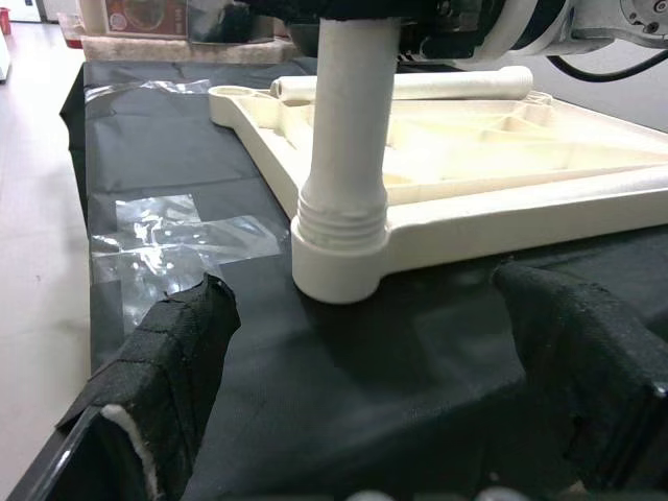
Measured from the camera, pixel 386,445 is 15.7cm away.
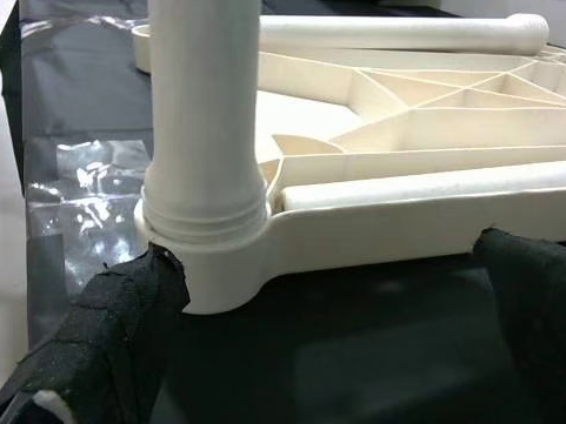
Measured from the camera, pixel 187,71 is 13.6cm away.
